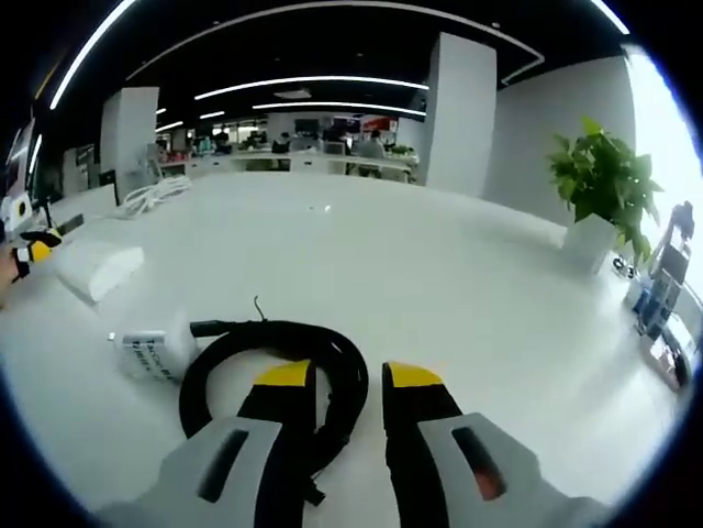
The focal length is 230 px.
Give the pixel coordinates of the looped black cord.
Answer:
[347,374]

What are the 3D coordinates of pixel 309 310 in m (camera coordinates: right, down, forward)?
(-0.032, 0.038, 0.184)

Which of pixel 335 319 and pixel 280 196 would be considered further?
pixel 280 196

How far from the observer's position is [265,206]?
447mm

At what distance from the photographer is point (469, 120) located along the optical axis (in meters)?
1.960

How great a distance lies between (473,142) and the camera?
207.1 centimetres

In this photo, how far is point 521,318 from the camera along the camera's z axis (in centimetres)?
18.9

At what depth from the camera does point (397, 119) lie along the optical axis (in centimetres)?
434.0

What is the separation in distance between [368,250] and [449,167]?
2492 millimetres

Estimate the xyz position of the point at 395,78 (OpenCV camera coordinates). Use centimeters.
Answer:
(90.2, -357.1, 338.0)

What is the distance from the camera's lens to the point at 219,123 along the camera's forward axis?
4.065 m

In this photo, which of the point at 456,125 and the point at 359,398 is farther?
the point at 456,125

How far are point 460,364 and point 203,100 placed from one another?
632.2cm

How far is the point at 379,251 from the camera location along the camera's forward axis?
11.66 inches

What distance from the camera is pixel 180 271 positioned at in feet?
0.687

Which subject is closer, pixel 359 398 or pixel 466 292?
pixel 359 398

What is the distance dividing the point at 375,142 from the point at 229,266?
440.6cm

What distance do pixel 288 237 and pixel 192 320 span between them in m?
0.184

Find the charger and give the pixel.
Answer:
(154, 350)
